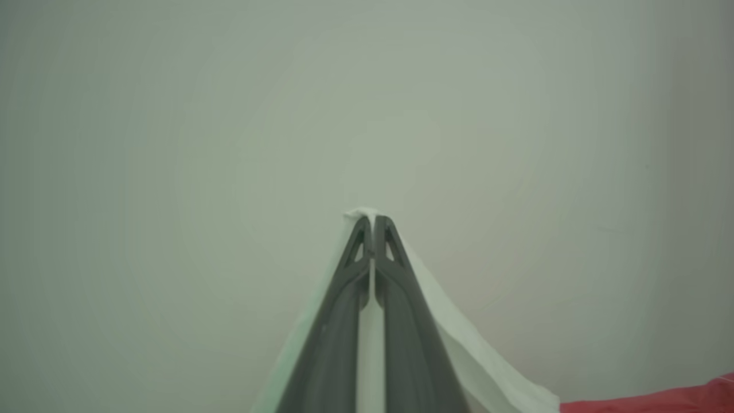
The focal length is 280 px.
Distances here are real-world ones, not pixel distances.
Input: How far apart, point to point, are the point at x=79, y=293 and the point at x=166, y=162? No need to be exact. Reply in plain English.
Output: The estimated distance from the point at x=166, y=162 to the point at x=79, y=293 is 173mm.
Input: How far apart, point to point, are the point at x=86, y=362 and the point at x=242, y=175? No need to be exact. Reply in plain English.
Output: The estimated distance from the point at x=242, y=175 to the point at x=86, y=362 is 243mm.
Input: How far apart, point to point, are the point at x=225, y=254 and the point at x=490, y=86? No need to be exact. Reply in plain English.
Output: The estimated distance from the point at x=490, y=86 to the point at x=225, y=254 is 442mm.
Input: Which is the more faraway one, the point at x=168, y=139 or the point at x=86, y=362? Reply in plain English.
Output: Comparing how far the point at x=168, y=139 and the point at x=86, y=362 are from the camera, the farther is the point at x=168, y=139.
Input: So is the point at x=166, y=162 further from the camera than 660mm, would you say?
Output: Nope.
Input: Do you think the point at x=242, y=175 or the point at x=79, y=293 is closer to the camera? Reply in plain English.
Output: Looking at the point at x=242, y=175 and the point at x=79, y=293, the camera sits closer to the point at x=79, y=293.
